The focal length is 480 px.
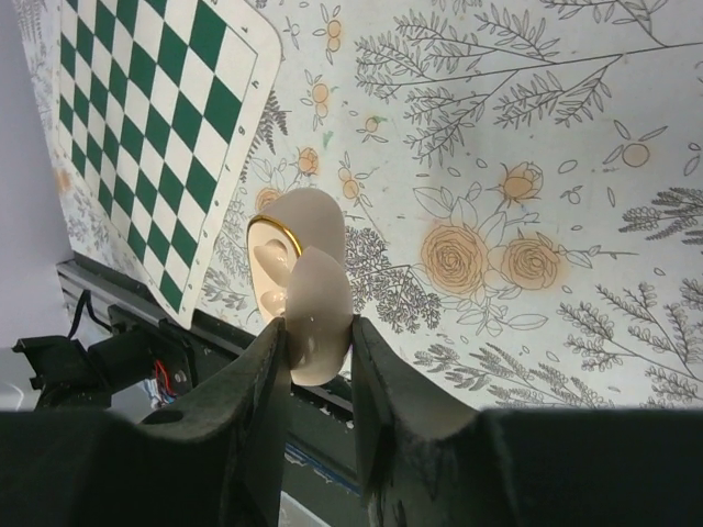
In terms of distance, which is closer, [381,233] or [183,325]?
[381,233]

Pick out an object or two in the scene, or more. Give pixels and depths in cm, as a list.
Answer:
- floral cloth [567, 132]: 20.8 cm
- charging case [305, 275]: 12.8 cm

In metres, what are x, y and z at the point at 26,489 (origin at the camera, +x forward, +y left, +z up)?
(0.029, 0.021, -0.015)

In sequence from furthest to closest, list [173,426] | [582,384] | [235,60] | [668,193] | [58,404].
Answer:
[58,404], [235,60], [582,384], [668,193], [173,426]

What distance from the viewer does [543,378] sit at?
9.74 inches

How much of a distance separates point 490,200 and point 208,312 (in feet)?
1.014

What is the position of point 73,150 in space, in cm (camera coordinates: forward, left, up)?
(56.4, 34.4, 13.9)

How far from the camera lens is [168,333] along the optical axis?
520 millimetres

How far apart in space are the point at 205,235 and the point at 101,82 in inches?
8.12

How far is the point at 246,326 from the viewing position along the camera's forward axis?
0.418 meters

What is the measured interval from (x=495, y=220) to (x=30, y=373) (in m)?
0.456

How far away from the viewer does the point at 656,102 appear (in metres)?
0.186

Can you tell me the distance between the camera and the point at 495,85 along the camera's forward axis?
0.222 metres

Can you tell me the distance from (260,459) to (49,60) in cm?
62.9

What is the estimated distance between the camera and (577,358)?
9.20 inches

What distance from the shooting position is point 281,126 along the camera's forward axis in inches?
12.57

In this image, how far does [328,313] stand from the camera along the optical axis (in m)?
0.129

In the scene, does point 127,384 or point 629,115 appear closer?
point 629,115
